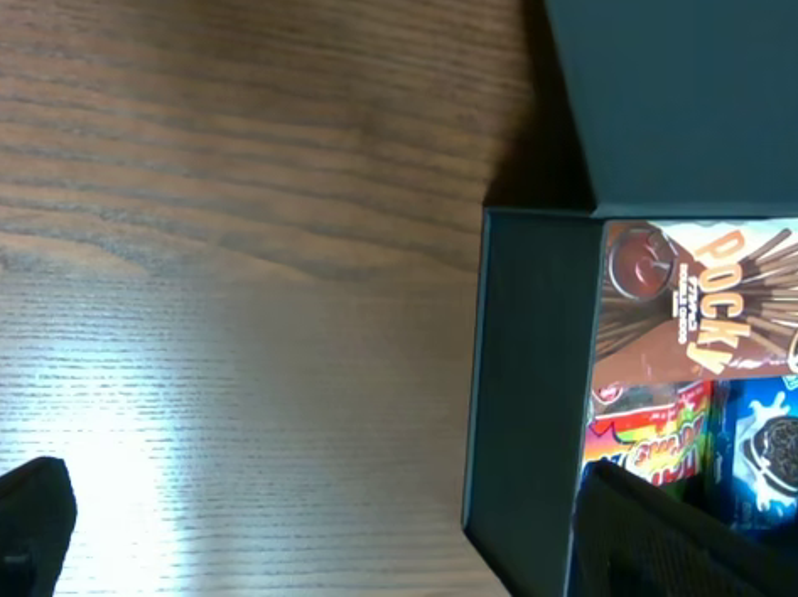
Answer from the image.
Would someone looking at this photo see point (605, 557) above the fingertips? No.
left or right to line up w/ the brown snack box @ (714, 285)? Right.
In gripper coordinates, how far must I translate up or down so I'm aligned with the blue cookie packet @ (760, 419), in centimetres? Down by 11.0 centimetres.
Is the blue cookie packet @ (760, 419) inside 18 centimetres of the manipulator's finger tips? No.
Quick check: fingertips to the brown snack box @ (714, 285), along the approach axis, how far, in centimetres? 14.7 centimetres.
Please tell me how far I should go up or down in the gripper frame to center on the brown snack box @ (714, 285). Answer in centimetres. Down by 3.0 centimetres.
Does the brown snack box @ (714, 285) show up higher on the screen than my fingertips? Yes.
